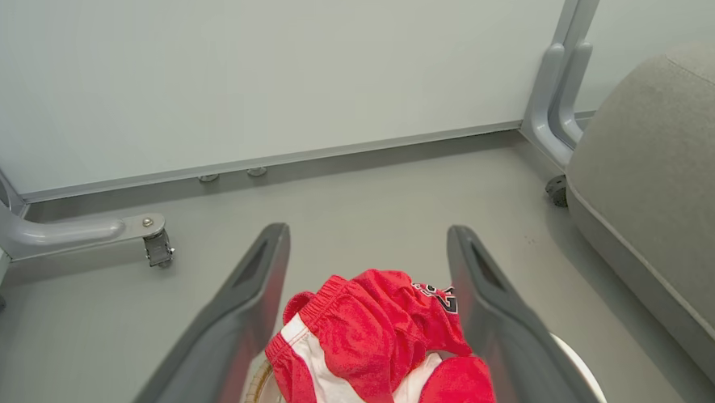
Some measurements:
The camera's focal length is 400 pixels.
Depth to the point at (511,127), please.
0.850 m.
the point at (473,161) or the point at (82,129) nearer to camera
The point at (82,129).
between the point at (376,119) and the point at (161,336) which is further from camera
The point at (376,119).
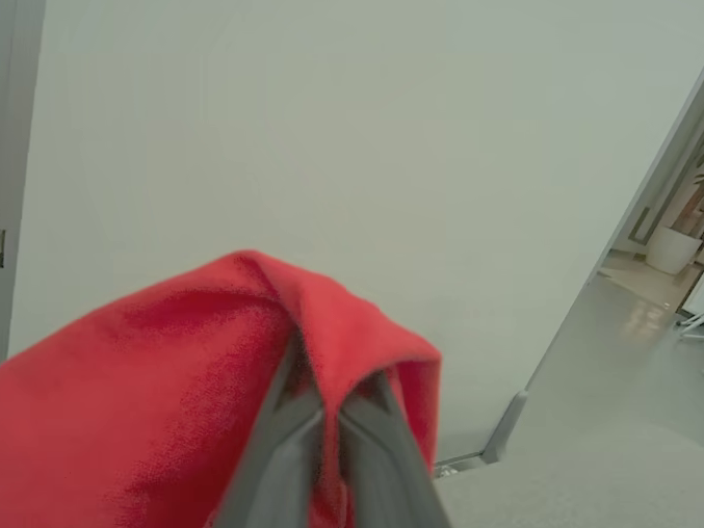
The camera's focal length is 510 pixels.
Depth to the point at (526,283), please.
0.949 m.
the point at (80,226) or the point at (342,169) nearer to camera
The point at (80,226).
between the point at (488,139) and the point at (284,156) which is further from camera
The point at (488,139).
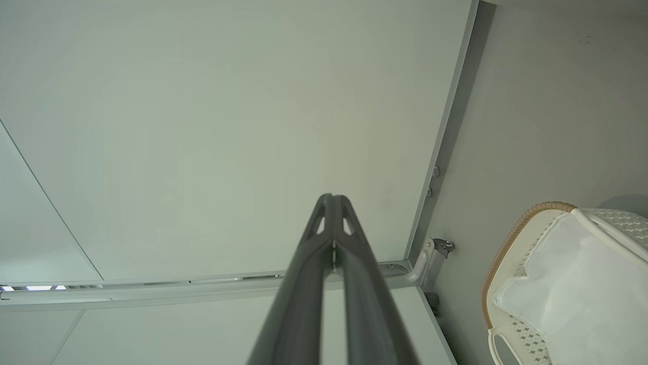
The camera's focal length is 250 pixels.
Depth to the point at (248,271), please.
0.972 m.
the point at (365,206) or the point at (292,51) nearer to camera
The point at (292,51).
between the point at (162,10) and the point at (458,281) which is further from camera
The point at (458,281).
